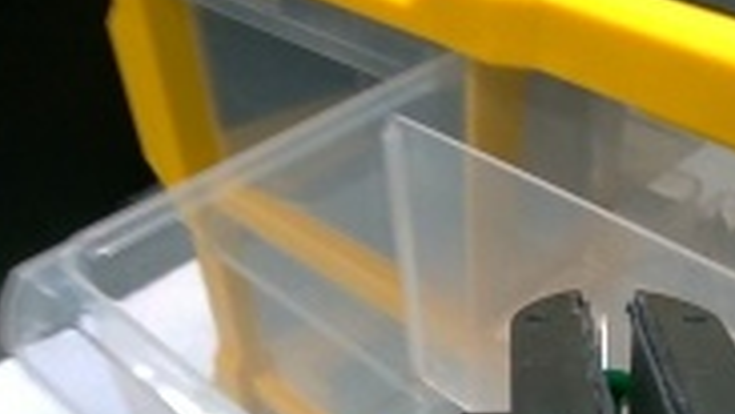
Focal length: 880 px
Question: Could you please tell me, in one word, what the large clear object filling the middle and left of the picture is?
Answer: Drawer

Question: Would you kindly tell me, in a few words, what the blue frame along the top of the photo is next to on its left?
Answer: The frame is yellow, beside a black area.

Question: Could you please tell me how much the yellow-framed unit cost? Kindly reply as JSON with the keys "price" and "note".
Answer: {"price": null, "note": "The price can't be told from the photo."}

Question: Am I right that the spot at x=110, y=194 is closer to the camera than the open drawer seen at x=287, y=255, or not? Reply YES or NO.
Answer: NO.

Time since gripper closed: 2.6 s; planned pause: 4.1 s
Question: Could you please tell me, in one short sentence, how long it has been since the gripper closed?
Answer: It has been 2.6 s since the gripper closed.

Question: Please give distance of the spot at x=447, y=279 from the spot at x=110, y=194. Measure in cm. Roughly is fine. Answer in a sentence.
Answer: The distance from the spot at x=447, y=279 to the spot at x=110, y=194 is 156 centimeters.

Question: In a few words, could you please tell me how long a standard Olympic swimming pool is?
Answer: 50 metres long

